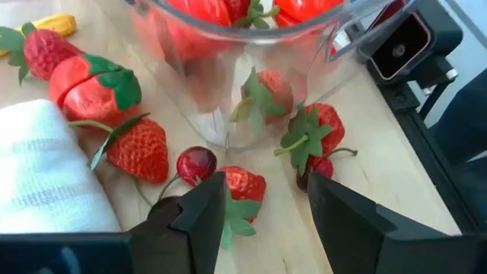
Q: To bring the cherry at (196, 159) to the strawberry at (39, 50), is the motion to the right or to the left in the image?
A: left
Q: Tell me whether the strawberry at (39, 50) needs to go down or up in the image to reach the cherry.
A: down
Q: Would the fingertips go beyond being level with the strawberry at (39, 50) if the gripper moved 4.4 centimetres the way it points?
A: no
